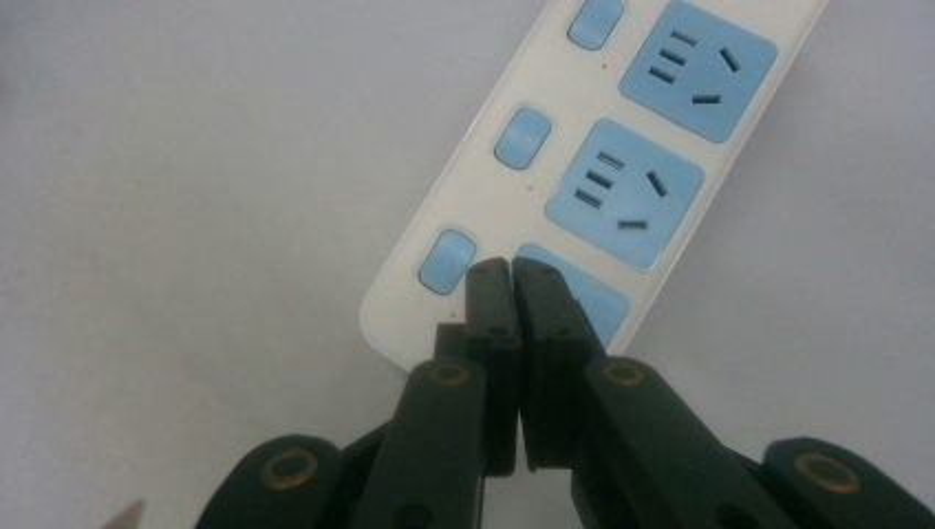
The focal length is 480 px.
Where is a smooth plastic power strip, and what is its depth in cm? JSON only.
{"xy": [578, 181], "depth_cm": 13.7}
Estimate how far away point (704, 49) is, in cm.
13.8
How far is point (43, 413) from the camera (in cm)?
17.4
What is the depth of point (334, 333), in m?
0.168
